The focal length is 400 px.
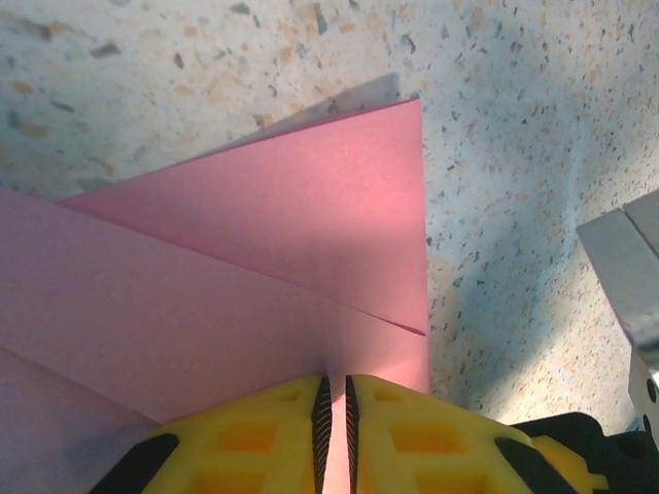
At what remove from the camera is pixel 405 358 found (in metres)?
0.107

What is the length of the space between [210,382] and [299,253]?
29 millimetres

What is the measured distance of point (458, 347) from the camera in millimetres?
126

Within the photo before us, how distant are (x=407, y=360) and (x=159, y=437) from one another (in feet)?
0.217

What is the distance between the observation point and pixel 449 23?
86mm

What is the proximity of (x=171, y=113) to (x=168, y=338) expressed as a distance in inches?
1.40

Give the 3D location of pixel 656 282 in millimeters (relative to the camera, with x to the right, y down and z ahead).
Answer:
(51, 6, 61)

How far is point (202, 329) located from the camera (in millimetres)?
69

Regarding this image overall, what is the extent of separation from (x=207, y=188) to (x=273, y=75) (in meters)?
0.022

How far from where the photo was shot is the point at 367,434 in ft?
0.208

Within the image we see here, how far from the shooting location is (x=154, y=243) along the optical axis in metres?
0.061

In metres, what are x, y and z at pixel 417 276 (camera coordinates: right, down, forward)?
(0.022, 0.008, 0.102)

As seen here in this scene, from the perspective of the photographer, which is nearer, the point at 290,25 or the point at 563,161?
the point at 290,25

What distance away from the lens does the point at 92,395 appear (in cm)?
6.2

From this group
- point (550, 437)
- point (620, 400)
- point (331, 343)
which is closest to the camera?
point (331, 343)

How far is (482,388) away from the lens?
144 millimetres

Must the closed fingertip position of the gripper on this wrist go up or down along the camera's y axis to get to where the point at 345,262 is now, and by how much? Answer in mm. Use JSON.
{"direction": "up", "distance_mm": 31}

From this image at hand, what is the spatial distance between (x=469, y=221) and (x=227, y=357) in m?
0.073

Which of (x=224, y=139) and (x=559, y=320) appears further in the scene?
(x=559, y=320)

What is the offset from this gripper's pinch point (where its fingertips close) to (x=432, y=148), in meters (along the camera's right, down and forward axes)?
(0.023, -0.057, 0.001)

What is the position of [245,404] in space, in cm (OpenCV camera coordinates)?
(-1.5, 2.9, 7.3)

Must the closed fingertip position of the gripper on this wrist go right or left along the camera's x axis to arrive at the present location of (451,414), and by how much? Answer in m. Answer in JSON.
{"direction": "right", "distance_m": 0.020}

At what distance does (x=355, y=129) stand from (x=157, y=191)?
0.126 feet

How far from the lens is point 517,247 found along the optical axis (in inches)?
5.14

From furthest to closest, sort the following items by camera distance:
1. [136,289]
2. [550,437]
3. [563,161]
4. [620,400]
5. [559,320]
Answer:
[620,400] → [559,320] → [563,161] → [550,437] → [136,289]

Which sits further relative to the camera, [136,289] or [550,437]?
[550,437]

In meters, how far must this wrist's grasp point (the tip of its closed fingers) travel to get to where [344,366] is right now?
0.007
